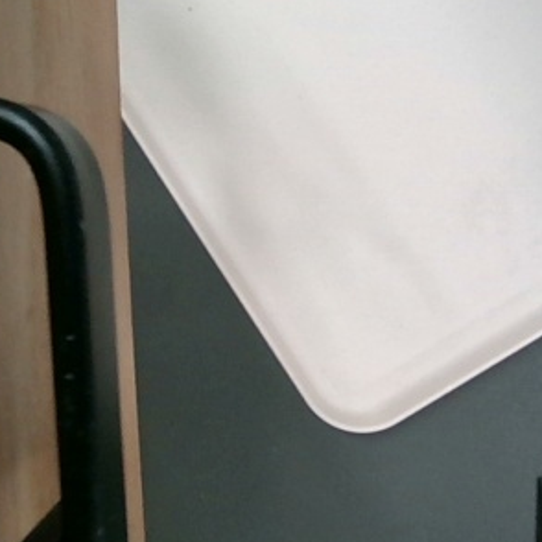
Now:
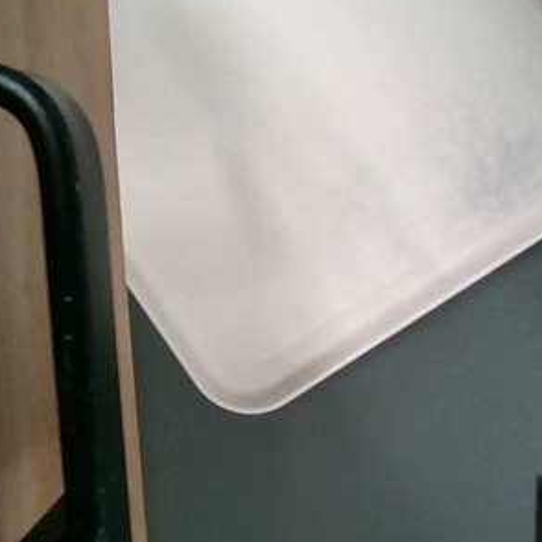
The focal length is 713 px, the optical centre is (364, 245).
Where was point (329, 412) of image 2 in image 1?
[437, 431]
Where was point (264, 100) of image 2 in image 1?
[383, 117]
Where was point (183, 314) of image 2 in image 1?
[293, 330]
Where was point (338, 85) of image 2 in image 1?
[458, 104]
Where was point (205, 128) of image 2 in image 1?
[322, 144]
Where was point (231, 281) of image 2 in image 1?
[343, 298]
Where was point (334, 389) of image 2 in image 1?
[444, 409]
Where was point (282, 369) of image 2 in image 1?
[393, 387]
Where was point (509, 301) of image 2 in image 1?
out of view
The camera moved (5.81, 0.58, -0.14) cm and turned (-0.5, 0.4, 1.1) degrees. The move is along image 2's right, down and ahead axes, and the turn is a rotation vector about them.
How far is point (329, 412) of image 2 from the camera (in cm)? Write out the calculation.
Match in image 1: (437, 431)
Lens distortion: small
With the camera's turn undone = (437, 431) rotated by (0.5, -0.4, -1.1) degrees = (435, 423)
Parallax in x = 435 - 329 = 106 px
Pixels from centre = 435 - 364 = 71 px
Depth = (focal length * move right - pixels from centre * move ahead) / parallax = (713 * 5.81 - 71 * (-0.14)) / 106 = (4142.53 - (-9.94)) / 106 = 4152.47 / 106 = 39.2 cm
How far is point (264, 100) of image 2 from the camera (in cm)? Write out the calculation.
Match in image 1: (383, 117)
Lens distortion: small
With the camera's turn undone = (383, 117) rotated by (0.5, -0.4, -1.1) degrees = (376, 110)
Parallax in x = 376 - 264 = 112 px
Pixels from centre = 376 - 364 = 12 px
Depth = (focal length * move right - pixels from centre * move ahead) / parallax = (713 * 5.81 - 12 * (-0.14)) / 112 = (4142.53 - (-1.68)) / 112 = 4144.21 / 112 = 37.0 cm
